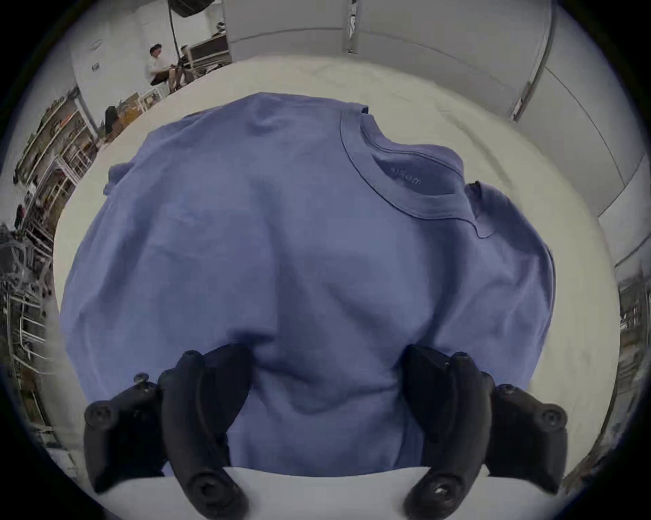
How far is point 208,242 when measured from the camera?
0.461ft

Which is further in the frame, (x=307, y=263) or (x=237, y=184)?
(x=237, y=184)

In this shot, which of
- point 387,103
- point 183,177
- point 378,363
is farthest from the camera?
point 387,103

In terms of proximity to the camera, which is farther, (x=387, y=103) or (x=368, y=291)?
(x=387, y=103)

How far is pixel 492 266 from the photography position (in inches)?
5.04

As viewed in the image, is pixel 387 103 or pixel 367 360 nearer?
pixel 367 360

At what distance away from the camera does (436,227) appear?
0.464 ft

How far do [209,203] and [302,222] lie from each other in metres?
0.106

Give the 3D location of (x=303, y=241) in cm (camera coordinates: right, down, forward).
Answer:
(-1.2, -1.1, 10.6)

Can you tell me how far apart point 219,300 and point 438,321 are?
143mm

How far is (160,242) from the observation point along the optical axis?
5.36 inches

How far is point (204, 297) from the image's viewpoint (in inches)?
3.87

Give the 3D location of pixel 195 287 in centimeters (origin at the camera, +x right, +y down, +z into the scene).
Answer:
(-8.1, 1.7, 10.2)

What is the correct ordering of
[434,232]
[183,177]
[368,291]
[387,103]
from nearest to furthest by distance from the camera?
[368,291], [434,232], [183,177], [387,103]

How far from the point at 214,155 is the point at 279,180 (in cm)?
9.6

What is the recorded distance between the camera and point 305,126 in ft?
0.608

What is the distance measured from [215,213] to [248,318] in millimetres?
97

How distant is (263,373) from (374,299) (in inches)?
3.40

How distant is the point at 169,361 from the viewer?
0.084 meters

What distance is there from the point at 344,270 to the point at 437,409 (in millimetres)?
98

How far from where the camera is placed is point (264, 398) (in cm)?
8.4

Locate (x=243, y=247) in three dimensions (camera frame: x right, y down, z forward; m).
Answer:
(-0.062, -0.010, 0.138)

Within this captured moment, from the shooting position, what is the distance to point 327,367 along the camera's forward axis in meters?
0.087
